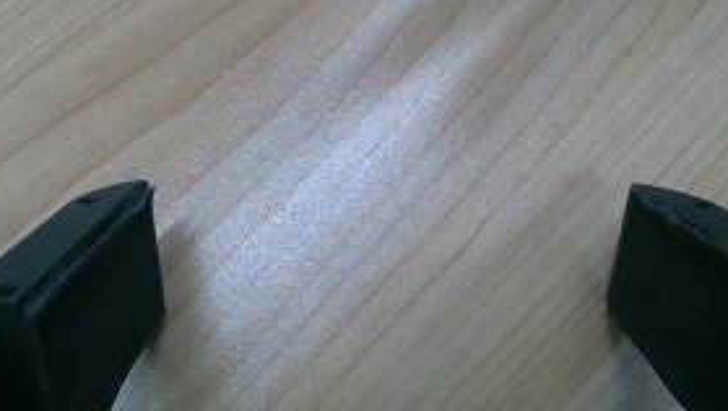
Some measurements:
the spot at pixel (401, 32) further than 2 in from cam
yes
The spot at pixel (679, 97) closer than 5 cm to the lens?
no
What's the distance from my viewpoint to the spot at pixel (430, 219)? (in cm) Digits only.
10.9
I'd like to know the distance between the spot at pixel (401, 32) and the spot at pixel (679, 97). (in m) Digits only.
0.060
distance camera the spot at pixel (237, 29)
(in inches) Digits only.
4.7
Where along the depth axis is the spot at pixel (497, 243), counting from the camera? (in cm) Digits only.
10.9
